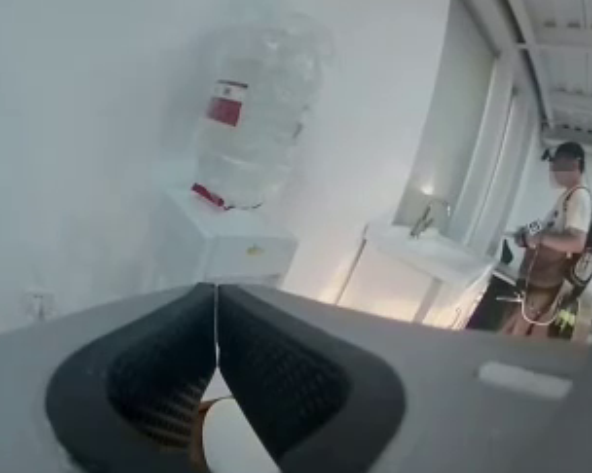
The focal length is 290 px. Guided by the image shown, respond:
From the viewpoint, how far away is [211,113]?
2.090 ft

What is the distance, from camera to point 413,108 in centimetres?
146.3

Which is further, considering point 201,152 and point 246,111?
point 201,152

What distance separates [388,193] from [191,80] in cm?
120.7

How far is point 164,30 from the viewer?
0.57 metres

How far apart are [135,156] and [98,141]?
111 mm

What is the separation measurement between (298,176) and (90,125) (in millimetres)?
741

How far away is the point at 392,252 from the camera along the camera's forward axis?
1.48 meters

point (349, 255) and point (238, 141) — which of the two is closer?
point (238, 141)

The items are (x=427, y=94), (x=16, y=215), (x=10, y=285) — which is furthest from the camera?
(x=427, y=94)

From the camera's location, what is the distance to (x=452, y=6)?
1751 millimetres

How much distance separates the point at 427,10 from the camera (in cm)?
126.6

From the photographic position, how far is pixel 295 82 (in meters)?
0.63

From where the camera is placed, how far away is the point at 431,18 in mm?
1310

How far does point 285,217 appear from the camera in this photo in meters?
1.14

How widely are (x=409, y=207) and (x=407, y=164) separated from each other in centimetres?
62.9

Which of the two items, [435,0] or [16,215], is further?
[435,0]

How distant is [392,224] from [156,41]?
5.195ft

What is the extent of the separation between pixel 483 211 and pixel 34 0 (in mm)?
4312

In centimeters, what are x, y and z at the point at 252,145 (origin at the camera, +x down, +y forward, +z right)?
(-20.3, 63.5, -9.4)

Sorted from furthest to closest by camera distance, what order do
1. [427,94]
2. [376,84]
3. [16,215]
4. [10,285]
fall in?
[427,94] > [376,84] > [10,285] > [16,215]

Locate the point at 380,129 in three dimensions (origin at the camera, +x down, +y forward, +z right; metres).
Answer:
(-0.474, 1.326, 0.410)

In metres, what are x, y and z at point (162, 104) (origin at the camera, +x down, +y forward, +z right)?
(-0.345, 0.668, -0.350)
